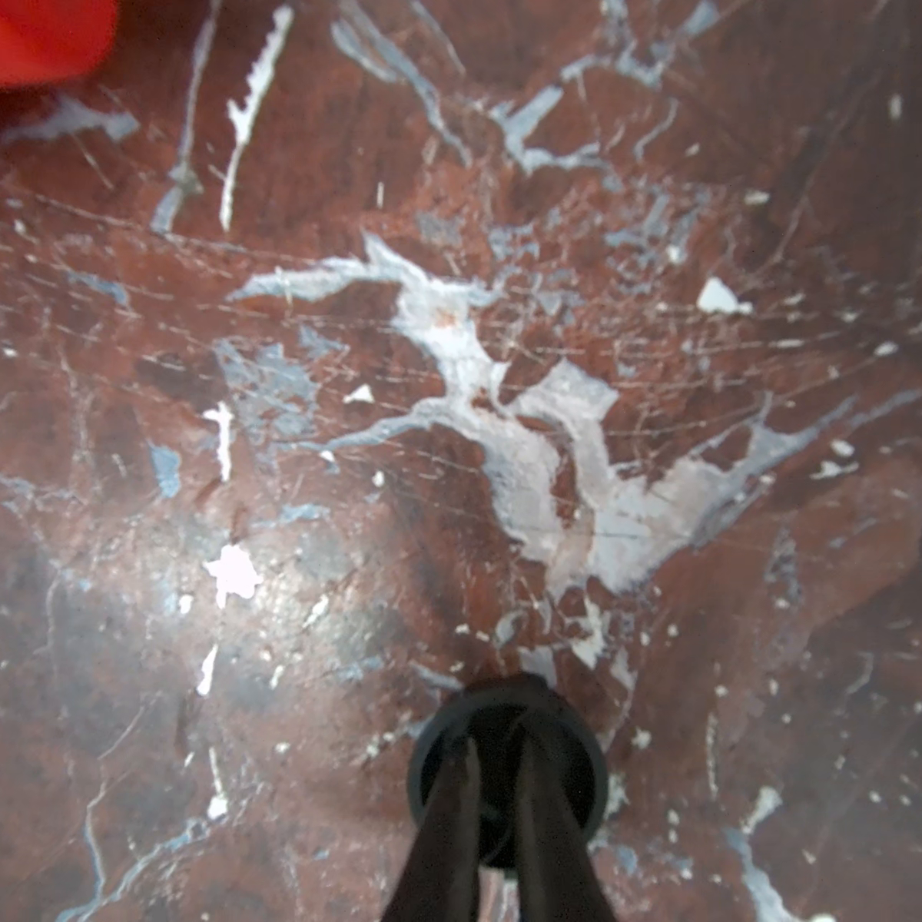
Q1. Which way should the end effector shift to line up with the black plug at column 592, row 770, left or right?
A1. right

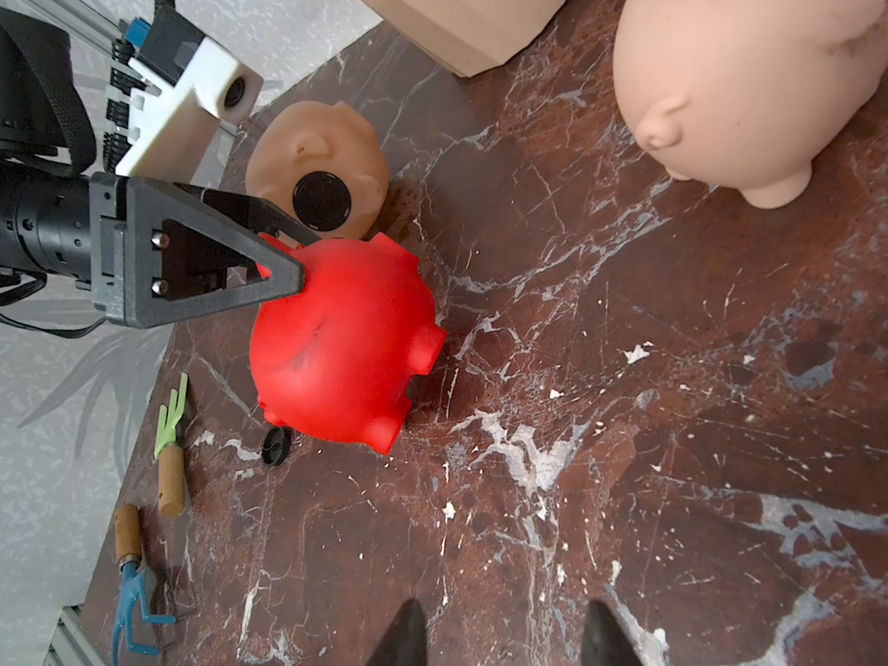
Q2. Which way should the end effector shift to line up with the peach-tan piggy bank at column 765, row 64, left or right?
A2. right

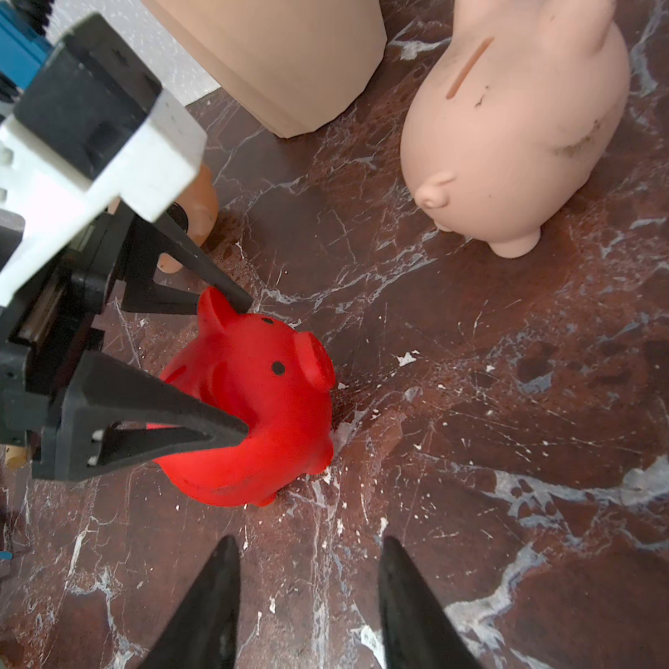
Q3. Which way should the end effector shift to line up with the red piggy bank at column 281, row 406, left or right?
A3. left

